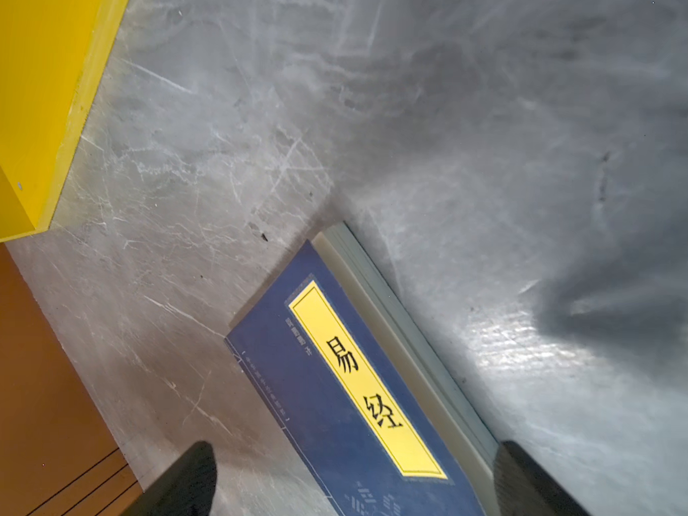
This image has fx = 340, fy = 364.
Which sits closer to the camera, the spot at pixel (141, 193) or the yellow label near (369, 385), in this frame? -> the yellow label near (369, 385)
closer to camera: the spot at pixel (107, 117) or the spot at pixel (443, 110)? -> the spot at pixel (443, 110)
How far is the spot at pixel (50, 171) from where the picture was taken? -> 302 mm
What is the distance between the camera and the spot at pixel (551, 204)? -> 98 mm
